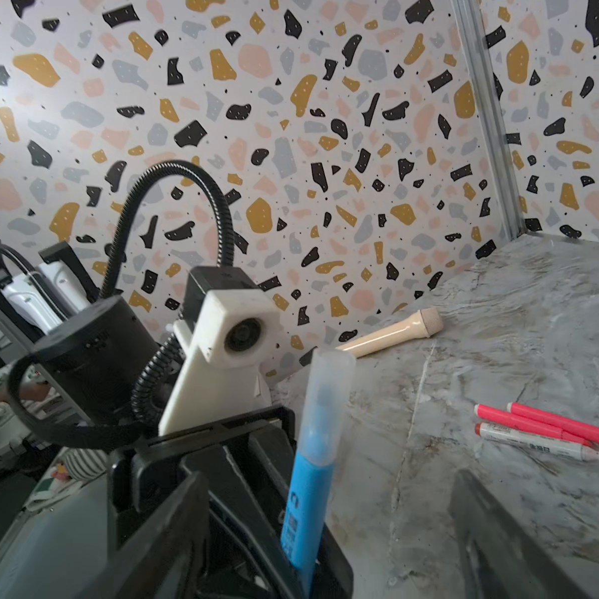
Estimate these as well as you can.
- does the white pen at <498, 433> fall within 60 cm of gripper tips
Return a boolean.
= true
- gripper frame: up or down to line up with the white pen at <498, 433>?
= down
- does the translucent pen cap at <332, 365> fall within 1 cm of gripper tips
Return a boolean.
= false
